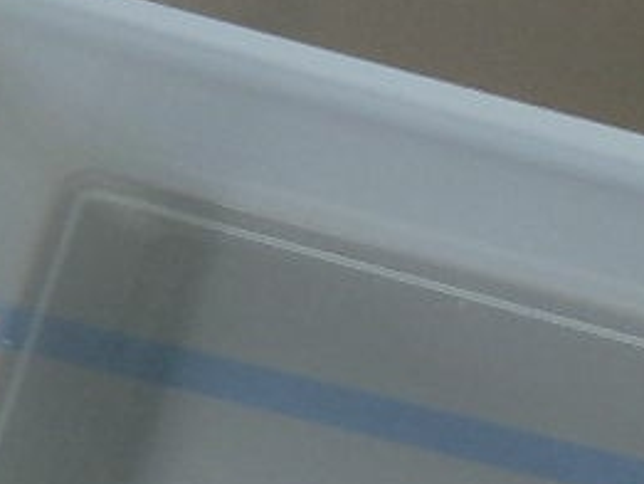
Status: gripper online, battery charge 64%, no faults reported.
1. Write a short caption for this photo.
Close-up of a translucent container's corner
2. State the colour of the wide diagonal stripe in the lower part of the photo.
The stripe is blue.
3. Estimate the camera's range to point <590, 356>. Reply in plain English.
It's roughly 27.2cm from the lens.
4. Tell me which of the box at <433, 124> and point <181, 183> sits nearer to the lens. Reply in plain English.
Looks like the box at <433, 124>.
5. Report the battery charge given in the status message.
64%
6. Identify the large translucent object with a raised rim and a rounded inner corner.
It looks like a plastic bin or tray.
